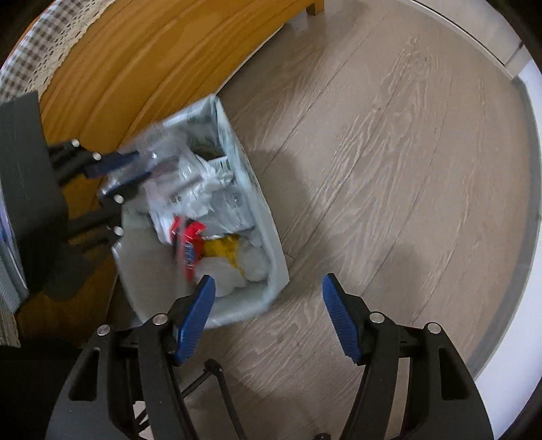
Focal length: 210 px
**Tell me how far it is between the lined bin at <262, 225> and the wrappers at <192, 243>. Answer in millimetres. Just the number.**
168

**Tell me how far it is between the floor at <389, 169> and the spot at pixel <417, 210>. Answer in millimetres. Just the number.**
96

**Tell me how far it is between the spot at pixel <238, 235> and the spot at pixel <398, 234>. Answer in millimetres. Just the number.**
287

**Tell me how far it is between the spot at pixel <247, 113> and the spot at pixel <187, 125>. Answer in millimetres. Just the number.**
219

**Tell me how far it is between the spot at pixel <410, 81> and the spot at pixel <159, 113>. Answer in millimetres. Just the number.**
562

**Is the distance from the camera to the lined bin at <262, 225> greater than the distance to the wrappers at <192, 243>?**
no

